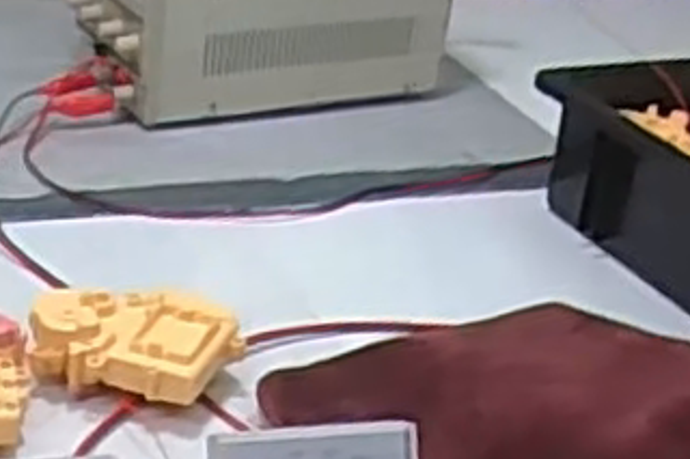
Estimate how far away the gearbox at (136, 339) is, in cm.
67.1
